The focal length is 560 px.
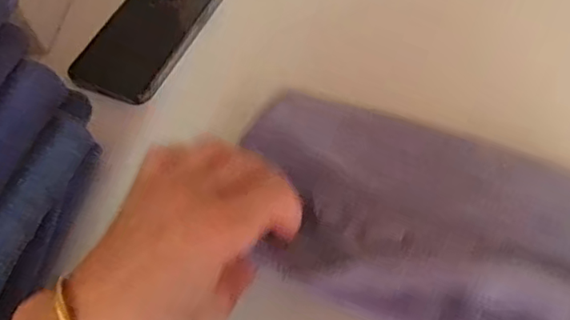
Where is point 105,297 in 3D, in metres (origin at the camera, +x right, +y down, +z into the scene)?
(-0.077, 0.060, 0.243)

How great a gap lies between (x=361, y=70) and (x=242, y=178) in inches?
23.43

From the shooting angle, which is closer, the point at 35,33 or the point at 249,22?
the point at 35,33

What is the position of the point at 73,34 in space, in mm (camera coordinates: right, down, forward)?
(-187, -111, 525)

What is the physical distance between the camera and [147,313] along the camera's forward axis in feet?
0.792

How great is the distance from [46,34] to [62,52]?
1.9cm

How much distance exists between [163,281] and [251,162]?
7.6 centimetres

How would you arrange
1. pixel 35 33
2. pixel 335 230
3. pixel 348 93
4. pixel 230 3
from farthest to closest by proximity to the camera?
pixel 348 93, pixel 230 3, pixel 35 33, pixel 335 230

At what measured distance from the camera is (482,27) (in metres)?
0.804

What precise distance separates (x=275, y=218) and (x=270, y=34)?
1.835 ft

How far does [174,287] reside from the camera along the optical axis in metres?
0.248

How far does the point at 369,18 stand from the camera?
814mm

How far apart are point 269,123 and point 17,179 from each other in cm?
14.7

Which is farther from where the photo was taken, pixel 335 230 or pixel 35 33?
pixel 35 33

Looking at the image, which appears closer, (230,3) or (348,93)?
(230,3)

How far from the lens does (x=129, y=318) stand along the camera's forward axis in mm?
239

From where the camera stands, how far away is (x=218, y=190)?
0.882 feet

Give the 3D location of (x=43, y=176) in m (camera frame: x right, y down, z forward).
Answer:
(-0.139, 0.010, 0.334)

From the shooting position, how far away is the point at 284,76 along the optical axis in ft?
2.735

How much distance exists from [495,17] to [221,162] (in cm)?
64.7

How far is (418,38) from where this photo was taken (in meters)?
0.822

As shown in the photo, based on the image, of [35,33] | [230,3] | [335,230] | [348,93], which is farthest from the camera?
[348,93]

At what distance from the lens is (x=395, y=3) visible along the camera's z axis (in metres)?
0.811
